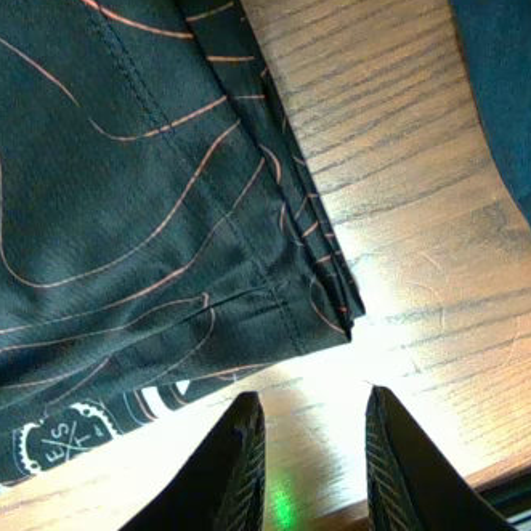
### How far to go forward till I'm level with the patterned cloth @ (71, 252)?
0.080 m or so.

